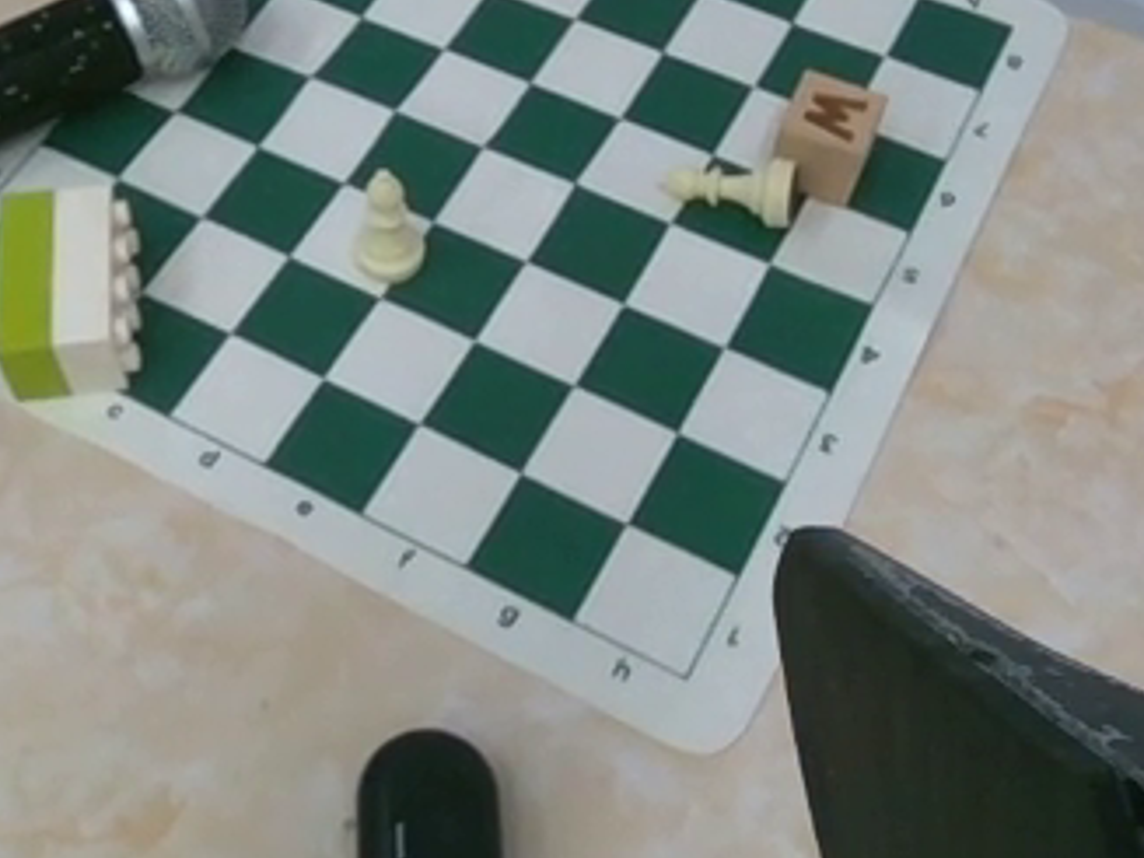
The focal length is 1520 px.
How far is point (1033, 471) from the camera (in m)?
0.478
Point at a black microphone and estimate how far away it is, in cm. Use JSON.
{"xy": [134, 29], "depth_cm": 54.6}
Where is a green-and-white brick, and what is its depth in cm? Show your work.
Position in the image: (64, 225)
Opposite edges: (66, 190), (66, 393)
Apparent span = 393 - 190 = 203 px
Real span ≈ 6.9 cm
Depth = focal length · real span / apparent span = 1520 · 6.9 / 203 = 51.7 cm
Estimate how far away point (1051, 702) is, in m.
0.099
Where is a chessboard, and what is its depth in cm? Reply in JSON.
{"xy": [547, 432], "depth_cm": 49.3}
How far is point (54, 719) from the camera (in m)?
0.451
